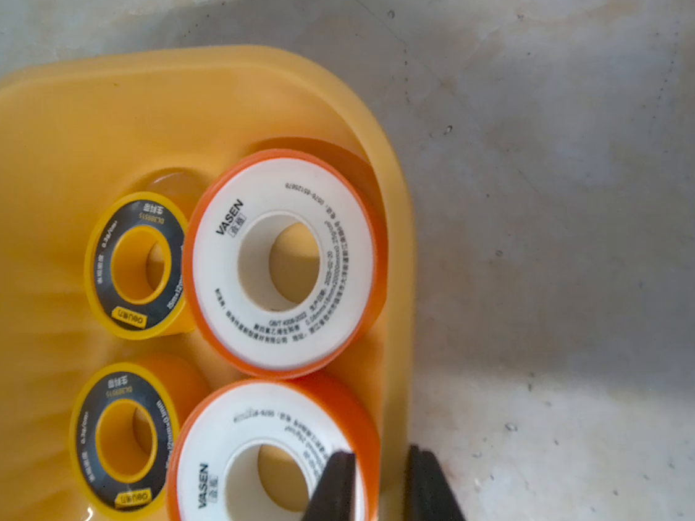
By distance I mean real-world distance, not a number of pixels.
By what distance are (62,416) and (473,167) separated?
0.181 meters

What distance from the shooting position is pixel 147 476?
0.151 metres

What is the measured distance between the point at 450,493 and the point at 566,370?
8.0 centimetres

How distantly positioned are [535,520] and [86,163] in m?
0.195

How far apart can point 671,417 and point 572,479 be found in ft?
0.117

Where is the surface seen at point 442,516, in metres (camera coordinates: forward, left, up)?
(0.073, -0.016, -0.041)

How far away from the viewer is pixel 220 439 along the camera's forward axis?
13.3 centimetres

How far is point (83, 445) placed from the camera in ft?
0.515

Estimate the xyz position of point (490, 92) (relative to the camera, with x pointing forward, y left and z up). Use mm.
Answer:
(149, -53, 58)

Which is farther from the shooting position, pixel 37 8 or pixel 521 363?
pixel 37 8

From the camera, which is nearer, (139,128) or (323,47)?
(139,128)

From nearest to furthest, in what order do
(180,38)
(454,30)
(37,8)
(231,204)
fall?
(231,204) < (454,30) < (180,38) < (37,8)

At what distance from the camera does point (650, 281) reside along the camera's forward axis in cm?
13.2

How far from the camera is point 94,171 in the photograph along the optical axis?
0.157m

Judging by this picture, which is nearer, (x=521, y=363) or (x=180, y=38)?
(x=521, y=363)

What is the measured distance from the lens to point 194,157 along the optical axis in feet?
0.512

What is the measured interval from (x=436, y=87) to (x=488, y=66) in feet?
0.066

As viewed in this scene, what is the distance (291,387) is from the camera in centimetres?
12.6

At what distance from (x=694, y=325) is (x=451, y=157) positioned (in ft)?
0.305

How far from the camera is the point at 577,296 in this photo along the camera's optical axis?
13.8 cm

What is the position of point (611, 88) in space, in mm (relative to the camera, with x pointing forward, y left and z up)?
(137, -91, 55)

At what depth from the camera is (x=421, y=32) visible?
0.157 m

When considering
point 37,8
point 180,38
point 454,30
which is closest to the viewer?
point 454,30
